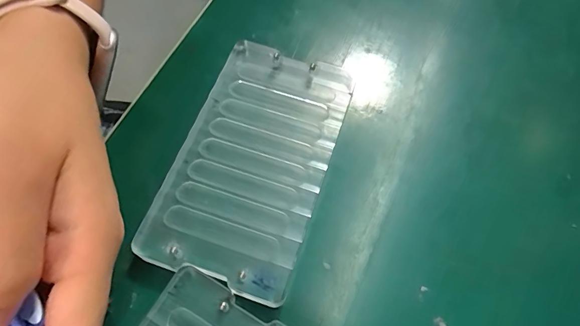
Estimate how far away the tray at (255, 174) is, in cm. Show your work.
Edges: (322, 61), (237, 295)
True span ~ 12.0 cm
Apparent span = sqrt((322 - 237)**2 + (295 - 61)**2) = 249 px
Focal length ~ 390 px
Distance = focal length * true span / apparent span = 390 * 12.0 / 249 = 18.8 cm
